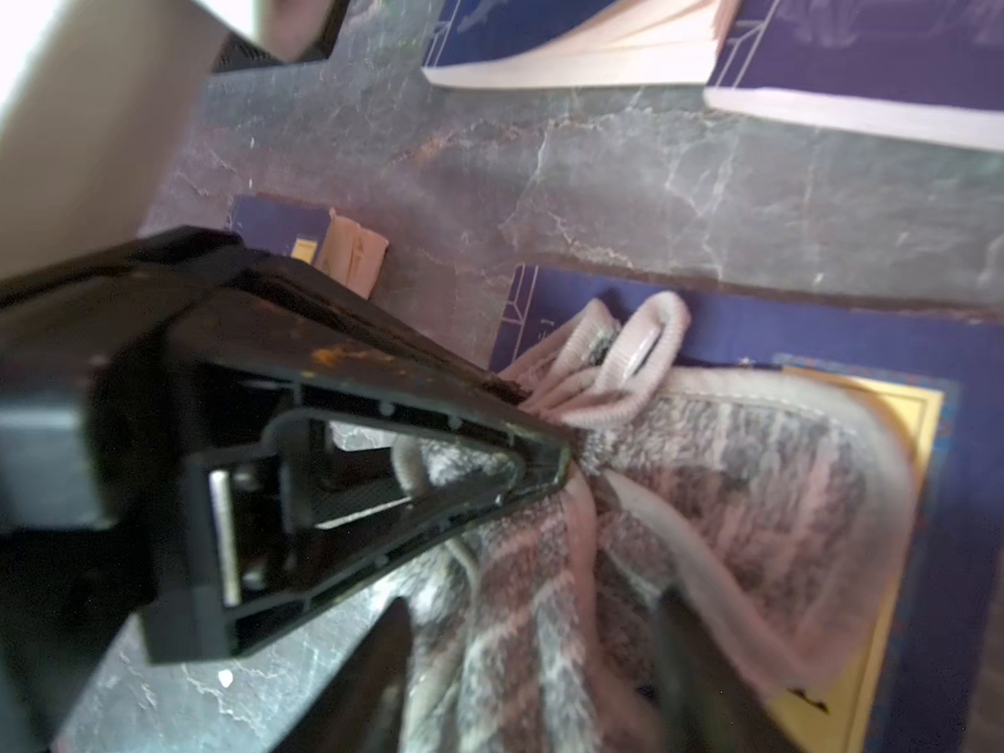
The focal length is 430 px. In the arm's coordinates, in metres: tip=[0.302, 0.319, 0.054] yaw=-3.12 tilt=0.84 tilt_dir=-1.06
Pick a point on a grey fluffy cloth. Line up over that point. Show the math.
Grey fluffy cloth: at (737, 492)
Going straight down, the gripper lands at: (547, 618)
Gap right in the picture ≈ 0.043 m
Gap up in the picture ≈ 0.028 m
Picture right, in the arm's axes = (cos(yaw), sin(yaw)) = (cos(-3.12), sin(-3.12)) = (-1.000, -0.022)
Picture up, in the arm's axes = (-sin(yaw), cos(yaw)) = (0.022, -1.000)
Move = gap right × picture right + gap up × picture up = 0.043 × (-1.000, -0.022) + 0.028 × (0.022, -1.000) = (-0.042, -0.029) m
Goal = tip + move = (0.302, 0.319) + (-0.042, -0.029) = (0.260, 0.290) m
Distance to move = √((-0.042)² + (-0.029)²) = 0.051 m
Already lined up (within 0.02 m)? 0.051 ≥ 0.02, so no
